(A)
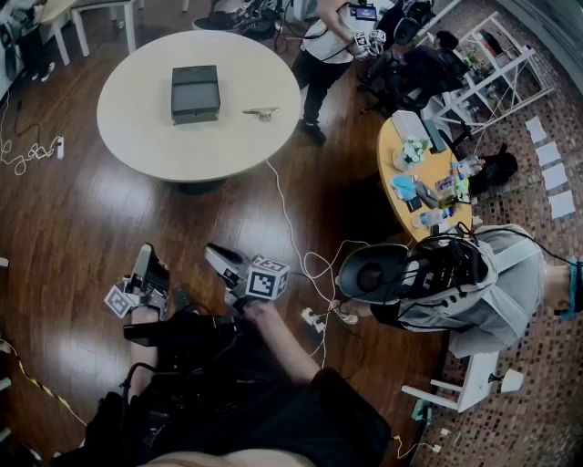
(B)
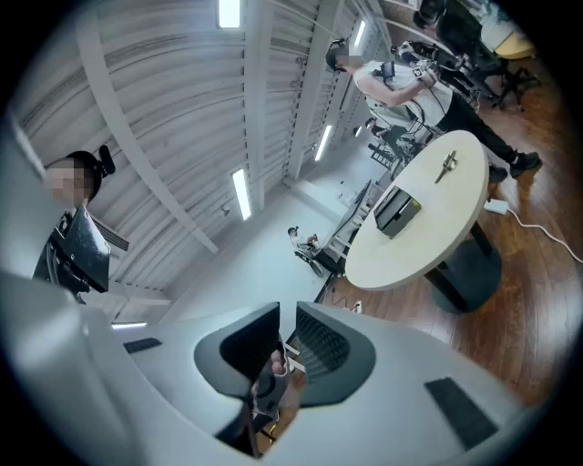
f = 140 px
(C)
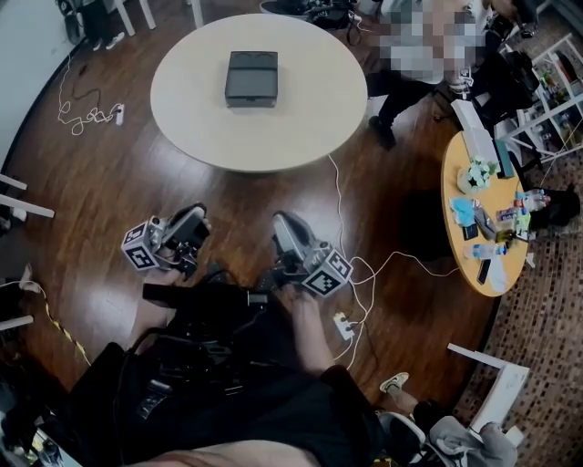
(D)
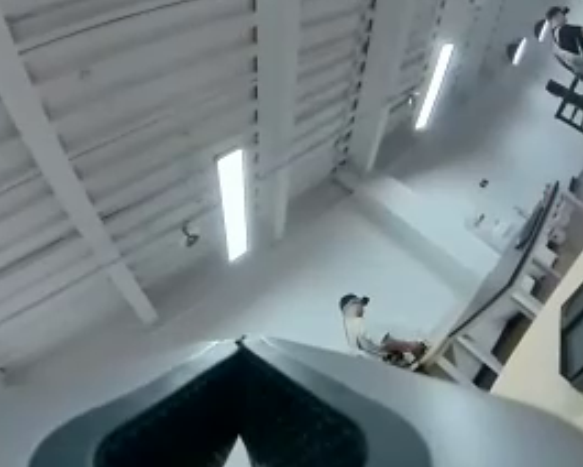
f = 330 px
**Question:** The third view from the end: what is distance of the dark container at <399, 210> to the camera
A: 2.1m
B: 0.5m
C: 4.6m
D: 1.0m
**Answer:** B

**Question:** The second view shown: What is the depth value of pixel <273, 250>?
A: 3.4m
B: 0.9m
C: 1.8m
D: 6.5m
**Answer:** A

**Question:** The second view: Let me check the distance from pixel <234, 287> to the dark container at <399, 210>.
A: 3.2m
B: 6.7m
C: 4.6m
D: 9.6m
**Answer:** A

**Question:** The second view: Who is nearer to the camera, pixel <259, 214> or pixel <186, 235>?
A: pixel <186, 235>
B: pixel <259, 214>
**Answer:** A

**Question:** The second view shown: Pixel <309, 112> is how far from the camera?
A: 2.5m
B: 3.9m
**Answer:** A

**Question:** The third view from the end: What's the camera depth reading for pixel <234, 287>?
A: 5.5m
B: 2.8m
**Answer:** B

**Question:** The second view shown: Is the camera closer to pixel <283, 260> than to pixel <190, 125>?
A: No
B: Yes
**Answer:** A

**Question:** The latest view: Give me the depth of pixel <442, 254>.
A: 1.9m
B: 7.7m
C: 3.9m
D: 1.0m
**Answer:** C

